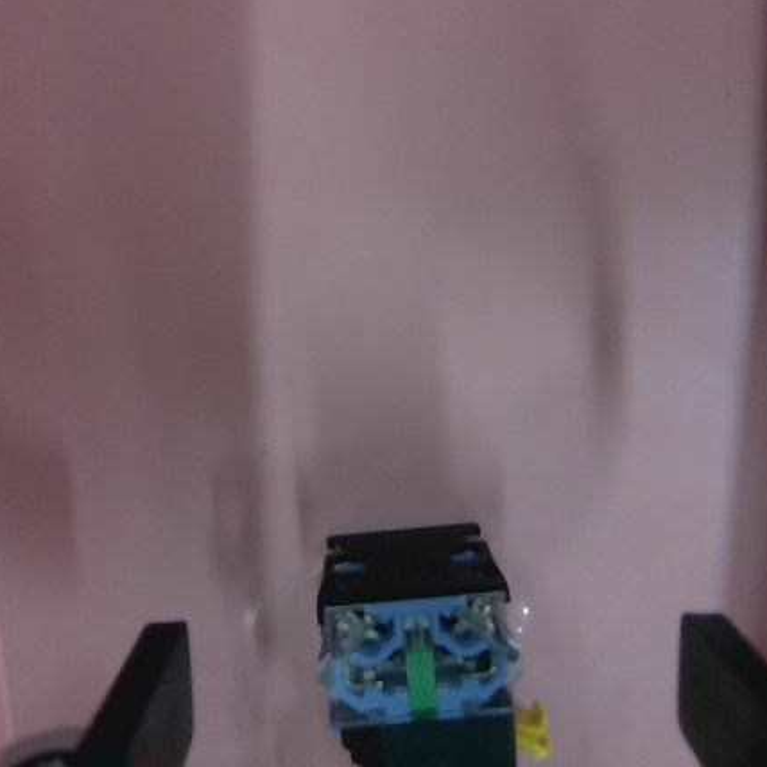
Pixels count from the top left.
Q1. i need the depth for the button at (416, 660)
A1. 14.8 centimeters

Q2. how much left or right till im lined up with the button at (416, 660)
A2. left by 0.3 centimeters

